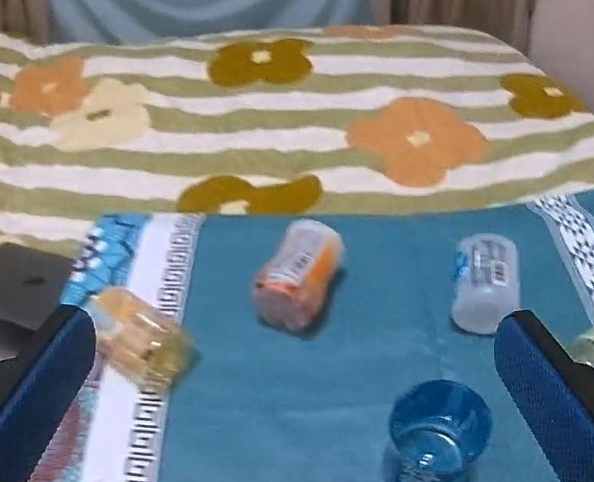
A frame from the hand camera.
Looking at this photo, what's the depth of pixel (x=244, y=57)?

1136mm

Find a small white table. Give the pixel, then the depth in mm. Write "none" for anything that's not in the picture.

none

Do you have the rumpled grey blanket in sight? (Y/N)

N

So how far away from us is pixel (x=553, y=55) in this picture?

1247mm

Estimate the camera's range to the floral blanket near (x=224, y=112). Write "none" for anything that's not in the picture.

995mm

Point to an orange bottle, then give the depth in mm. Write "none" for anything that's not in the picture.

(x=298, y=285), 385mm

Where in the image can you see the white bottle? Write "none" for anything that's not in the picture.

(x=487, y=293)

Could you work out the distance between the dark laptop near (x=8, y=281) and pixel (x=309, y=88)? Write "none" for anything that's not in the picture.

749mm

